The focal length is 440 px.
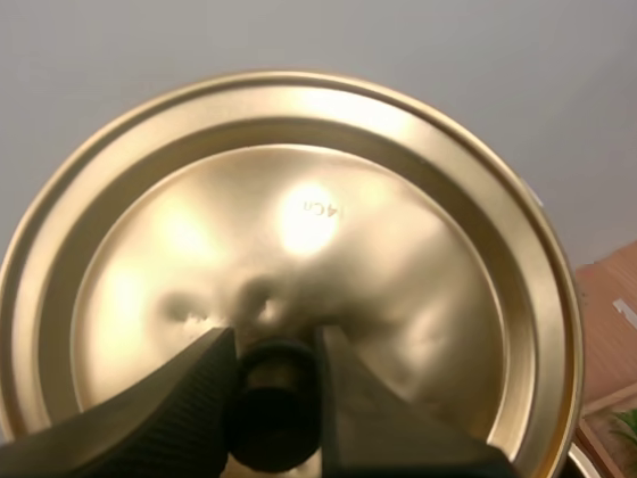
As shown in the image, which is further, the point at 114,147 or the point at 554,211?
the point at 554,211

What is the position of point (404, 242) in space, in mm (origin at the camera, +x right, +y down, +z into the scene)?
(26, 1, 135)

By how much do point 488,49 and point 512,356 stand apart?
0.225 metres

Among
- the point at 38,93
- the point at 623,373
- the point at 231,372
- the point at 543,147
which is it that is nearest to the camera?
the point at 231,372

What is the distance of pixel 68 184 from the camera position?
0.422ft

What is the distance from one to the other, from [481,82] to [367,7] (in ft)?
0.338

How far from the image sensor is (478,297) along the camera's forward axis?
0.135 m

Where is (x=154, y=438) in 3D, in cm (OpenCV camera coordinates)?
(-2.7, 3.3, 7.3)

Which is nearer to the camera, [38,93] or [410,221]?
[410,221]

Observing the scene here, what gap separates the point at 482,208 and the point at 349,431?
0.279 feet

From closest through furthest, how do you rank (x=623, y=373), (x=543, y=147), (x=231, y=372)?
(x=231, y=372) < (x=543, y=147) < (x=623, y=373)

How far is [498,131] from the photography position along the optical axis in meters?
0.334

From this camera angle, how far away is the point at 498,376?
0.136 m

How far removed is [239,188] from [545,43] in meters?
0.264

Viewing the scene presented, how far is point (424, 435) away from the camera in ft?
0.210

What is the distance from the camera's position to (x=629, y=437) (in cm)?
42.3

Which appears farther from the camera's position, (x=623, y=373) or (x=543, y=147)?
(x=623, y=373)

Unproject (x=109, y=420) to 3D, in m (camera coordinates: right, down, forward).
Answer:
(-0.034, 0.030, 0.073)

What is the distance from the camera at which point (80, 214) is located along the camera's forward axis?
0.130m

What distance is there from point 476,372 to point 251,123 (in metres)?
0.102

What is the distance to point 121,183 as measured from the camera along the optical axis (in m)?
0.131

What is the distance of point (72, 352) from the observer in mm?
140
